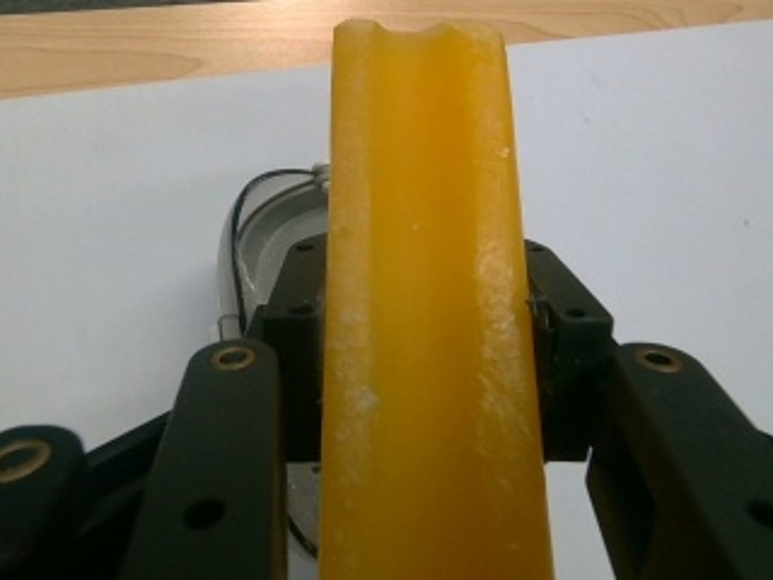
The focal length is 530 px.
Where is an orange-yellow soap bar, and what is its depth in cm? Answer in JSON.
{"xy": [433, 477], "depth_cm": 7.2}
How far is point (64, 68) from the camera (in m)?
0.24
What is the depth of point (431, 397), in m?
0.08
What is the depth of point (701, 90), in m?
0.31
